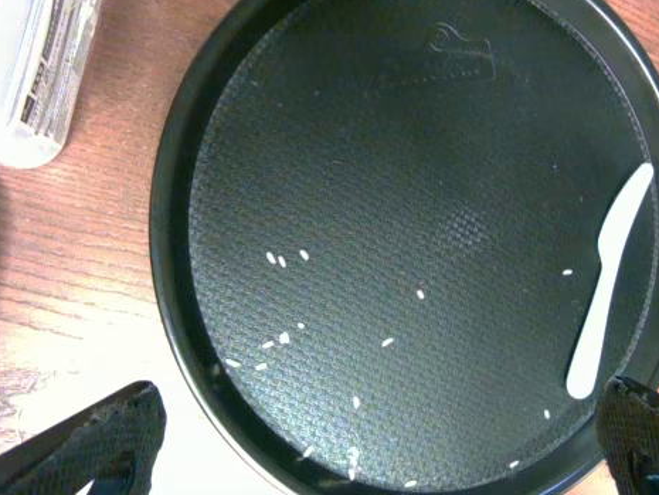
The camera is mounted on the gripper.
Operator: How far does the arm still need to advance before the fingertips are even with the white spoon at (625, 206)? Use a full sentence.
Robot: The approach depth from the fingertips to the white spoon is about 23.7 centimeters.
Operator: Say whether the white spoon is left of the gripper.
Robot: Nope.
